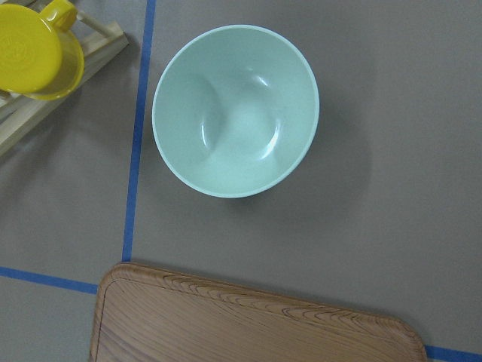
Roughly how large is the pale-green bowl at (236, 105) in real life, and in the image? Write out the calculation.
Physical span: about 13.4 cm
Edge pixels: (173, 172), (296, 49)
Apparent span = sqrt((296 - 173)^2 + (172 - 49)^2) = 174 px
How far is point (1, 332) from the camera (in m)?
0.387
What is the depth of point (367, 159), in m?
0.299
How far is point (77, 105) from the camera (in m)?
0.376
